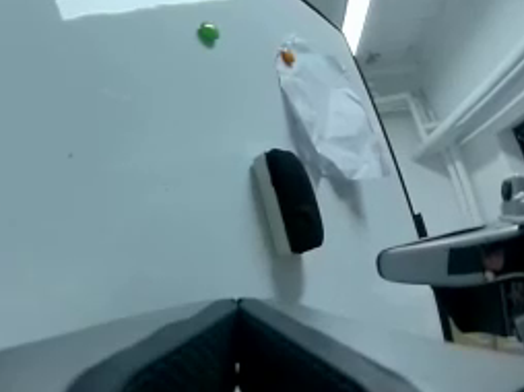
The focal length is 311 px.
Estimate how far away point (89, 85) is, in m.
0.241
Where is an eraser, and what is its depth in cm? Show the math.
Position in the image: (291, 203)
Opposite edges: (270, 150), (305, 253)
Apparent size = √((305 − 270)² + (253 − 150)²) = 109 px
Actual size ≈ 11.0 cm
Distance from the camera = focal length × actual size ÷ apparent size = 311 × 11.0 ÷ 109 = 31.4 cm
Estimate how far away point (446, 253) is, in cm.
17.6
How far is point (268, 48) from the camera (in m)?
0.491
